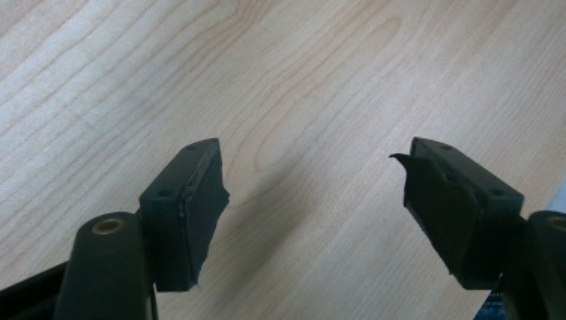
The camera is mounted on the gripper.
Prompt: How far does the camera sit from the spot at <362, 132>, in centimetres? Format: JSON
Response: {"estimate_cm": 15.6}

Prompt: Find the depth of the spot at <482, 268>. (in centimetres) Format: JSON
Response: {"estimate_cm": 7.3}

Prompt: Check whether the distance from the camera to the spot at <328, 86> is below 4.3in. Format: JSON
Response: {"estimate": false}

